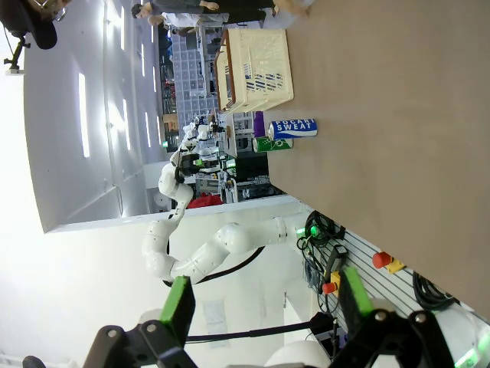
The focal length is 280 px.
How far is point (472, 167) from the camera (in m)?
0.286
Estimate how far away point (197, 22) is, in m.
3.355
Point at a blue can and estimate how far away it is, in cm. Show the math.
Location: (298, 128)
Edge pixels: (268, 131), (316, 126)
Apparent size = √((316 − 268)² + (131 − 126)²) = 48 px
Actual size ≈ 13.7 cm
Distance = focal length × actual size ÷ apparent size = 280 × 13.7 ÷ 48 = 79.9 cm
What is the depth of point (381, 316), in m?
0.107
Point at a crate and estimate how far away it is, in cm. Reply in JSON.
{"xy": [254, 80], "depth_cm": 83.5}
